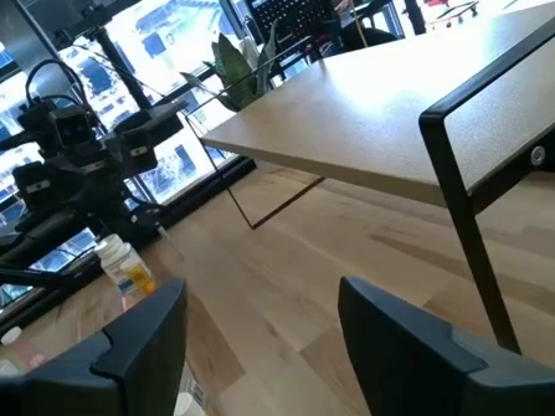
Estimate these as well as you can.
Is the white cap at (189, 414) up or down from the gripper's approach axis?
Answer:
Down
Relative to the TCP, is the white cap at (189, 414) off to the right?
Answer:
No
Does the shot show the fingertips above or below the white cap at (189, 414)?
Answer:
Above
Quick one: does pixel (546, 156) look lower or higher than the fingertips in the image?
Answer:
Higher
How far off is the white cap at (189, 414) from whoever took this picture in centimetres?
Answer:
27.6 cm
